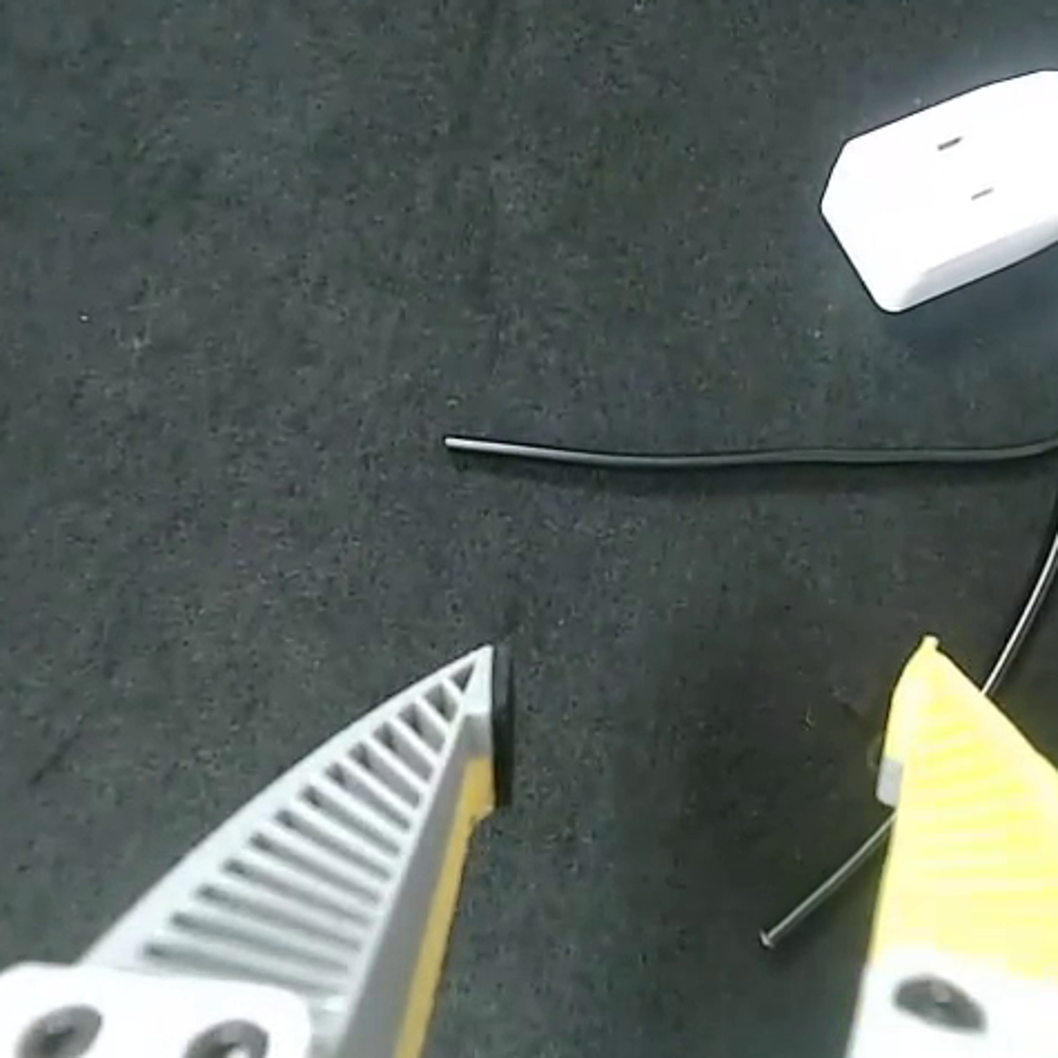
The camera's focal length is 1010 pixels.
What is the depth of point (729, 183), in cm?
20.7
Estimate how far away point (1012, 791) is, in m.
0.10
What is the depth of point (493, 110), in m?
0.21
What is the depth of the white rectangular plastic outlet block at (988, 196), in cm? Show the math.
True size ≈ 3.3 cm
Edge pixels: (949, 101), (1015, 262)
Apparent size = √((1015 − 949)² + (262 − 101)²) = 174 px
Distance = focal length × true size / apparent size = 1010 × 3.3 / 174 = 19.2 cm
